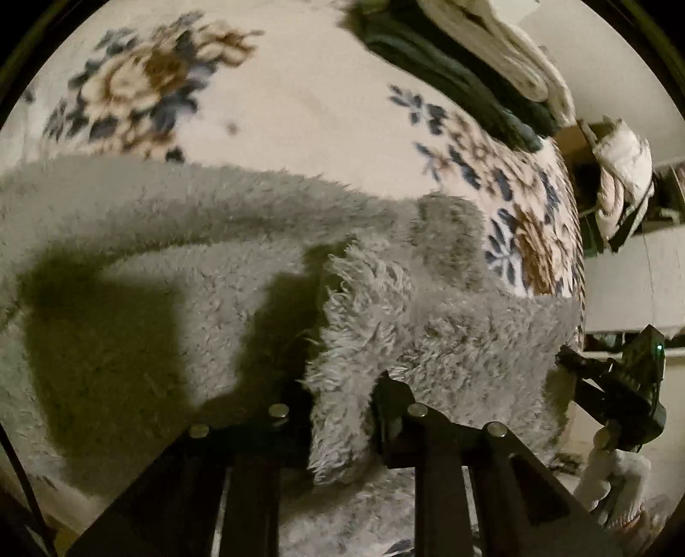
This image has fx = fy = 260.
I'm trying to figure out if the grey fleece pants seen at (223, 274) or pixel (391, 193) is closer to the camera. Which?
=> the grey fleece pants seen at (223, 274)
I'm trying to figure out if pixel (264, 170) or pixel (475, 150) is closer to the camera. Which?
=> pixel (264, 170)
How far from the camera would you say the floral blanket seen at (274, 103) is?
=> ~138 millimetres
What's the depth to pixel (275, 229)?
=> ~140 millimetres
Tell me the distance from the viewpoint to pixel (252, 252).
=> ~135 millimetres
